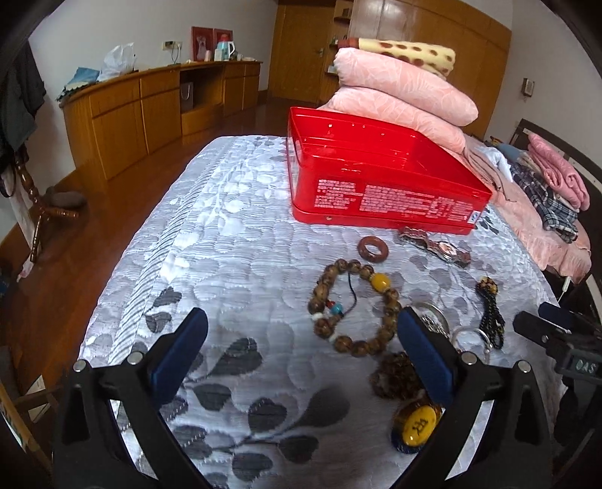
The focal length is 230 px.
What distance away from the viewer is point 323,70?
2.94m

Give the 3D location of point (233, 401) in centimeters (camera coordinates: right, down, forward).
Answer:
(-3.9, 8.7, 10.5)

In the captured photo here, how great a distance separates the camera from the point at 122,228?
0.83m

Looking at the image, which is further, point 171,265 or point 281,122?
point 281,122

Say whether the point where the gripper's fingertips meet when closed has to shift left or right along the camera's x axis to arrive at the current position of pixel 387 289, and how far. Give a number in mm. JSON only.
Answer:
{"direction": "right", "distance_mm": 65}

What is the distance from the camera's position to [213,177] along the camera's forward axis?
0.869 ft

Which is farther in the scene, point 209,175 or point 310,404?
point 209,175

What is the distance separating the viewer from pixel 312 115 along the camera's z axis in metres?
0.35

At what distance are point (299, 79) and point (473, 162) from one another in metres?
3.53

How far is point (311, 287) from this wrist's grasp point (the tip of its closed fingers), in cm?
4.1

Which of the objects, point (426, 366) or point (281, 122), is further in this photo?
point (281, 122)

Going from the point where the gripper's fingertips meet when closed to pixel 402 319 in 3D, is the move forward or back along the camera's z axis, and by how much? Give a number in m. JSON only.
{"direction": "back", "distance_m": 0.029}

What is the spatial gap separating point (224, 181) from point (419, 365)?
0.27 m

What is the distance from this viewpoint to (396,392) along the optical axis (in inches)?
4.54

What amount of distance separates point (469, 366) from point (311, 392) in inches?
3.58

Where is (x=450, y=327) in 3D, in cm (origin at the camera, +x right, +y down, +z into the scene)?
(12.3, 6.7, 15.7)

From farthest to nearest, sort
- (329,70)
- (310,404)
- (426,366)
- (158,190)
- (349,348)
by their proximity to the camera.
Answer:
(329,70)
(158,190)
(349,348)
(310,404)
(426,366)

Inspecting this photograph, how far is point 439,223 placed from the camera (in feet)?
0.78

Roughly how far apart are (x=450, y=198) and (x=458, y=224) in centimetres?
5.2

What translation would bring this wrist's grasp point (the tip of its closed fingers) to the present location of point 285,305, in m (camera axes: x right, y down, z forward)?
(-0.012, 0.006, 0.027)

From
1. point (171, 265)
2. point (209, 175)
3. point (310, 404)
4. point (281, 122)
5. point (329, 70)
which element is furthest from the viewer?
point (329, 70)

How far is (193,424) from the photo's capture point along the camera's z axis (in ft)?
0.29

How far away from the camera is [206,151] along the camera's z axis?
0.32 meters

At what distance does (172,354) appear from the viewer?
68 millimetres

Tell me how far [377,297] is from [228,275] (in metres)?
0.12

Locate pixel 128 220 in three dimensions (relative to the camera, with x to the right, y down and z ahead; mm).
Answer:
(-829, -129, 872)

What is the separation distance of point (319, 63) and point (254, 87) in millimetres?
1492
